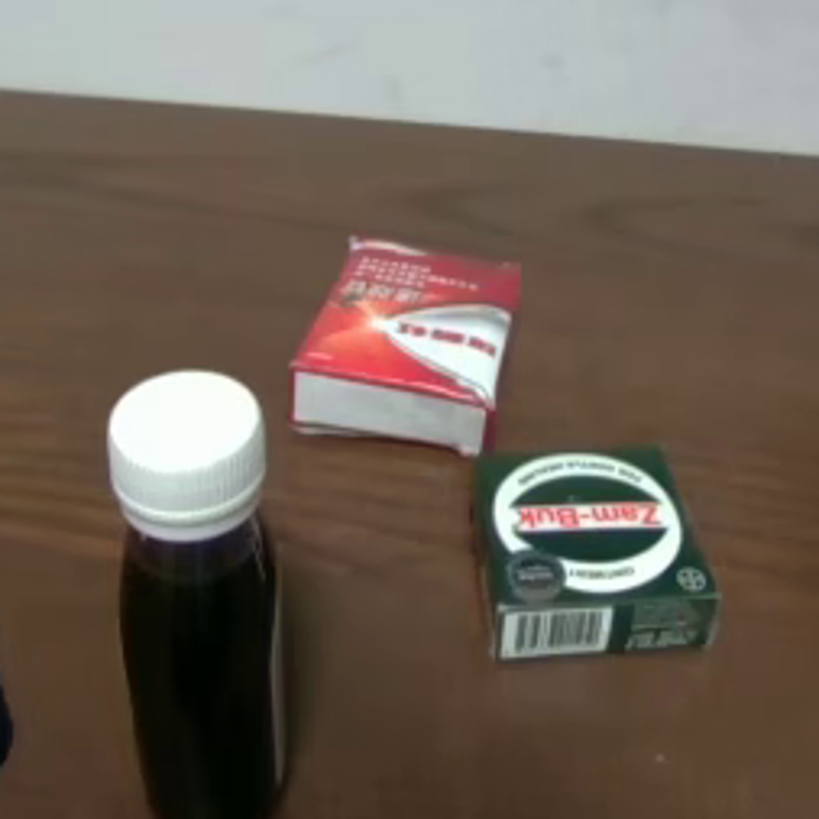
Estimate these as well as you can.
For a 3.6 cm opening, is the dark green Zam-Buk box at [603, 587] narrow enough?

Nope

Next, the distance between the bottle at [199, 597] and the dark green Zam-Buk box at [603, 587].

Around 12.3 cm.

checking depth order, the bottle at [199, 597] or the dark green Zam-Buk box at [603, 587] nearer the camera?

The bottle is nearer.

